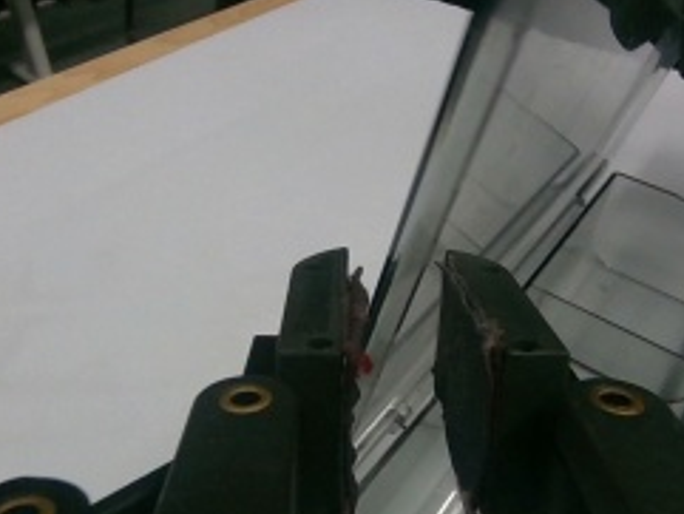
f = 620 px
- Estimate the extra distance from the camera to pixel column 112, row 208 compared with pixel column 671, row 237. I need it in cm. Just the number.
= 5.1
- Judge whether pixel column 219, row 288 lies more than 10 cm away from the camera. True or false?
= true
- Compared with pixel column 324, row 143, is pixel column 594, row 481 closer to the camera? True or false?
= true
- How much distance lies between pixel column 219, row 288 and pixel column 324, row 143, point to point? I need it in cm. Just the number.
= 12.3
